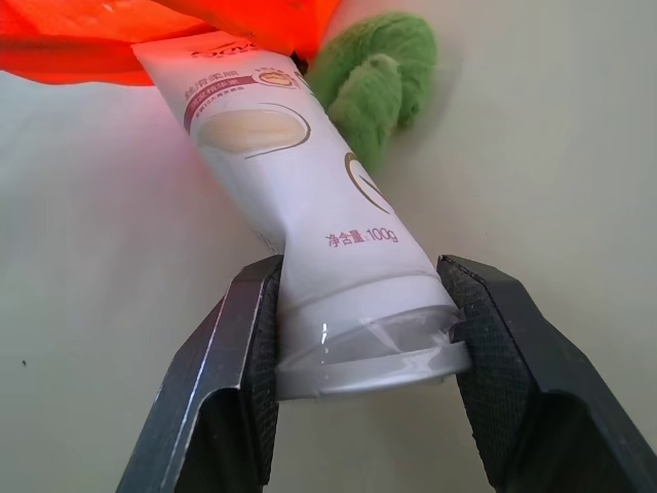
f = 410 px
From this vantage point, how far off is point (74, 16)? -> Maybe 5.6 inches.
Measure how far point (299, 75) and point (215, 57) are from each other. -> Roughly 1.1 inches in a straight line.
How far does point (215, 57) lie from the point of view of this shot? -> About 5.1 inches from the camera.
